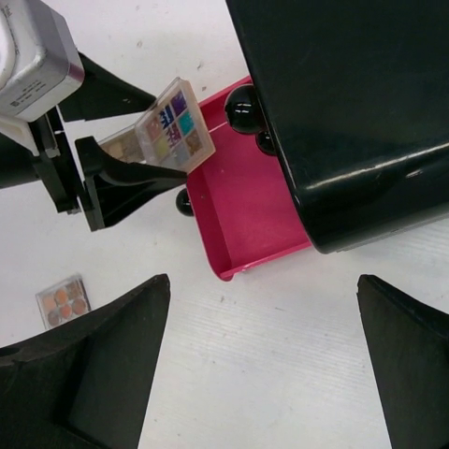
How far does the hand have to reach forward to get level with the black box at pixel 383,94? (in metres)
0.079 m
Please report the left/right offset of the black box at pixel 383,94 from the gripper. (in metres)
right 0.058 m
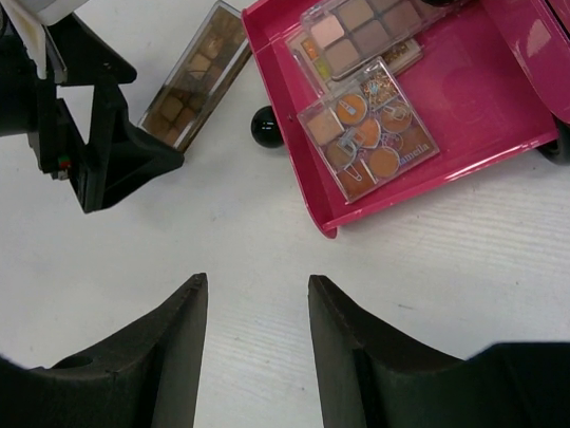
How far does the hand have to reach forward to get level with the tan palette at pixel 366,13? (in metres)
0.194 m
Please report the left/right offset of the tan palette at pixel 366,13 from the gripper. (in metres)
right 0.072 m
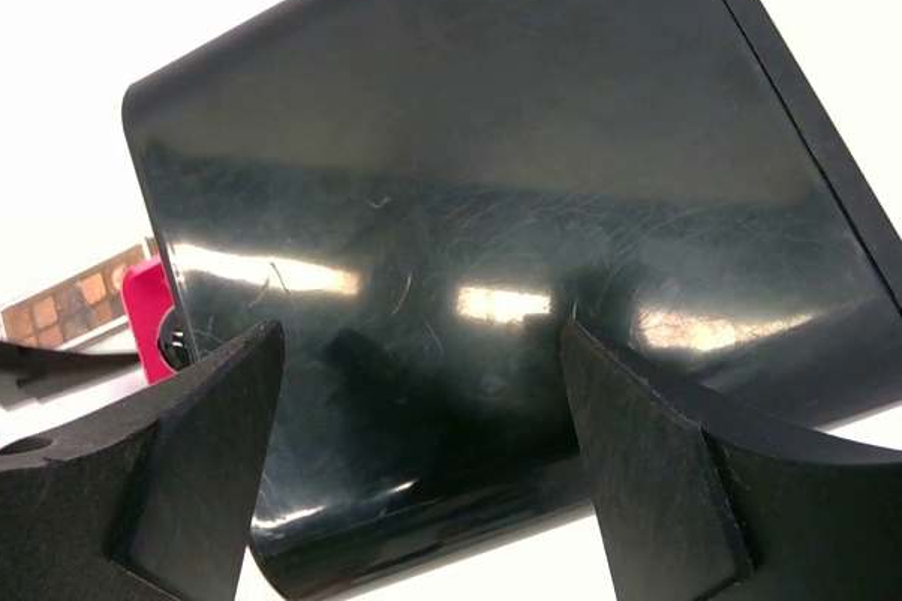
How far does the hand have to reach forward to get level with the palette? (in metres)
0.153 m
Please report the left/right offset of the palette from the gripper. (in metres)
left 0.234 m
